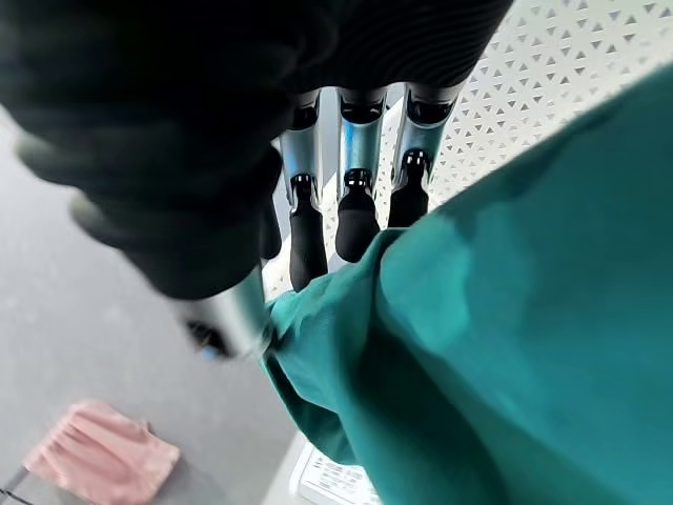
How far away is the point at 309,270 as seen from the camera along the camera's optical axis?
0.487 feet

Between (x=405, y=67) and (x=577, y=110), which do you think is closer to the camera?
(x=405, y=67)

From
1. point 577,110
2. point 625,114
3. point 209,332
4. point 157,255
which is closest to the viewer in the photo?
point 625,114

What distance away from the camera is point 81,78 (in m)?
0.042

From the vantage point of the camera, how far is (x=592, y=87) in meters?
0.232

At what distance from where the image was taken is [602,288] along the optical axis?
4.3 centimetres

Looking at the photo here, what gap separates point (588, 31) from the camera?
21.4cm

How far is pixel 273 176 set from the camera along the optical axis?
0.065m

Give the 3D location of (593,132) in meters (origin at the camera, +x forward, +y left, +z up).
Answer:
(0.043, -0.036, 0.018)

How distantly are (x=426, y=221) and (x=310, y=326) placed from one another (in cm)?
3.8

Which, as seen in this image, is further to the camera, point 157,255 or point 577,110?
point 577,110

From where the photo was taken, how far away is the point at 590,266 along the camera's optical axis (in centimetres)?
4.4

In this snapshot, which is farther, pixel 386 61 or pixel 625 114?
pixel 386 61

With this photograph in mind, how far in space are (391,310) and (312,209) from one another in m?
0.085

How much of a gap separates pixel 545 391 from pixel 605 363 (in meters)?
0.010

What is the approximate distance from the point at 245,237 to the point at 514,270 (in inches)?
1.85

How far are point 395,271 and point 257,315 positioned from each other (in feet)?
0.141

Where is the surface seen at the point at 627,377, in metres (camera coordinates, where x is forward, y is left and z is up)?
(0.043, -0.040, -0.014)

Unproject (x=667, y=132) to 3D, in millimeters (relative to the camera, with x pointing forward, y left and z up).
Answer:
(39, -41, 16)

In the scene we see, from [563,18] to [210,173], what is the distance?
0.931 feet

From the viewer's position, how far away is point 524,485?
6.2cm

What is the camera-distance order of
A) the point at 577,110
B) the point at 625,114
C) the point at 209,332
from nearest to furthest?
the point at 625,114
the point at 209,332
the point at 577,110

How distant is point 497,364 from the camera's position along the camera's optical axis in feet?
0.181
